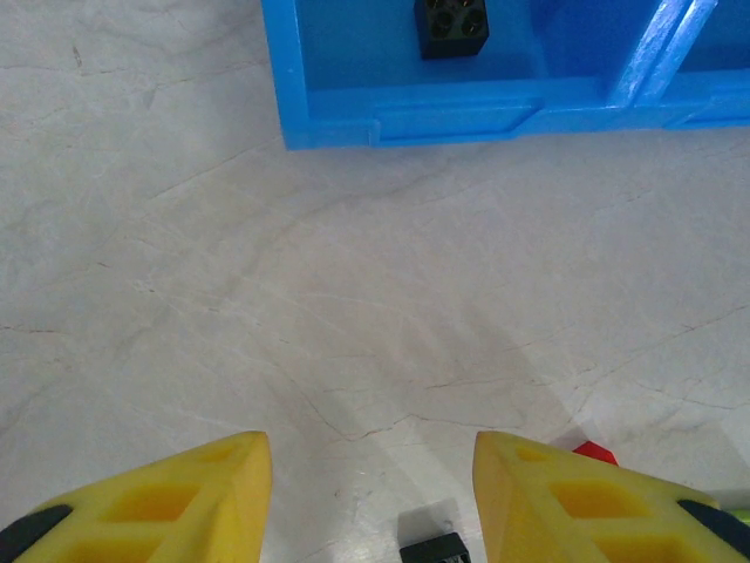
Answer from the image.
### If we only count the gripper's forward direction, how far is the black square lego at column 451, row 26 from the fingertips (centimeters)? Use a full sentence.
The forward distance from the fingertips along the gripper's pointing direction to the black square lego at column 451, row 26 is 19.6 cm.

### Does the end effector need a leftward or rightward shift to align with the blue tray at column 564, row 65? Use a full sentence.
With the gripper as reference, the blue tray at column 564, row 65 sits to the right.

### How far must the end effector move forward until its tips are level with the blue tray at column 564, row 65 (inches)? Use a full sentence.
Counting only the direction the gripper points, the blue tray at column 564, row 65 is ahead of the jaw tips by 7.4 in.

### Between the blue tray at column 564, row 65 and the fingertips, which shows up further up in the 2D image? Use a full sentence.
The blue tray at column 564, row 65 is further up in the 2D image.

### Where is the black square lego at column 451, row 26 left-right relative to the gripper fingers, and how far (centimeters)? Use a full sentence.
The lateral move that lines the hand up with the black square lego at column 451, row 26 is 4.2 cm right.

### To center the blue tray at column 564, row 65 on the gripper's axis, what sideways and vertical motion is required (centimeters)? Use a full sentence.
The alignment correction needed for the blue tray at column 564, row 65 in the gripper's own frame is 9.9 cm right and 7.0 cm up.

